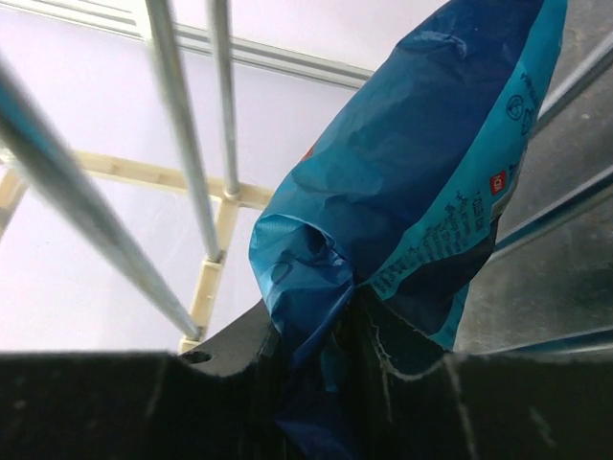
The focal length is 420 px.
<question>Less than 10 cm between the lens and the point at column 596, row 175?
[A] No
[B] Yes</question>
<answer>A</answer>
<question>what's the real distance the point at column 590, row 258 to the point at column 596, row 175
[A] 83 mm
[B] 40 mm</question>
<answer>B</answer>
